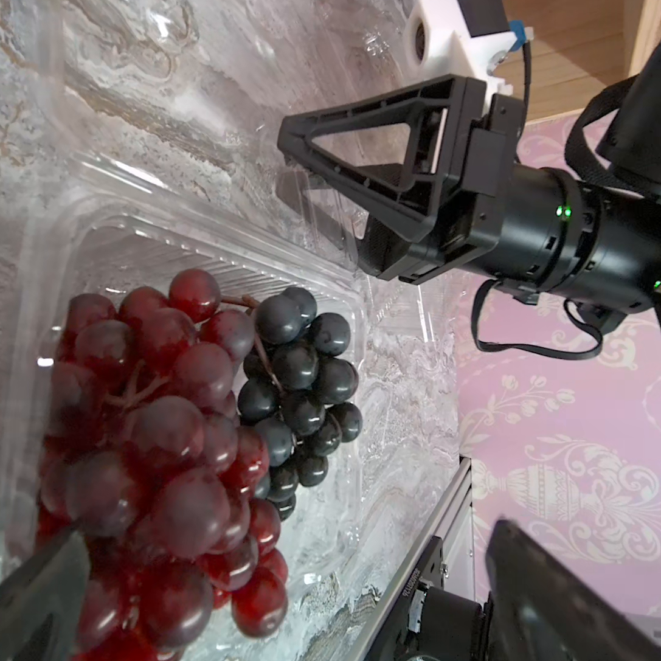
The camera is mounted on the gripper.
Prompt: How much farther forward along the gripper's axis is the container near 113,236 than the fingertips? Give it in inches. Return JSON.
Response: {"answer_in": 3.8}

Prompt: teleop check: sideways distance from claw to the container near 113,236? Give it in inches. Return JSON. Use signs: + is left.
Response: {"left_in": 2.8}

